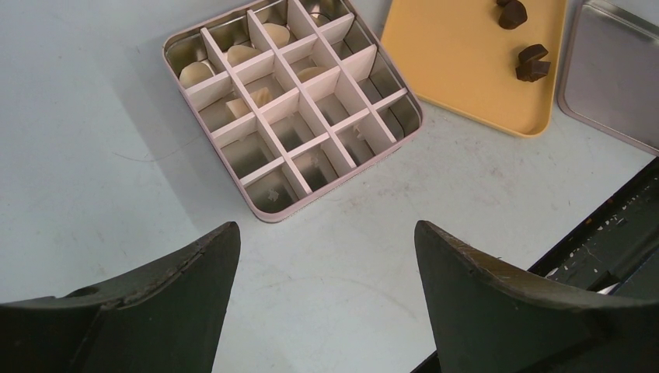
1. The tray at [308, 147] — depth? I need it in millimeters. Digits only.
291
2. need to line the fingers up with the tray at [308, 147], which way, left or right?
left
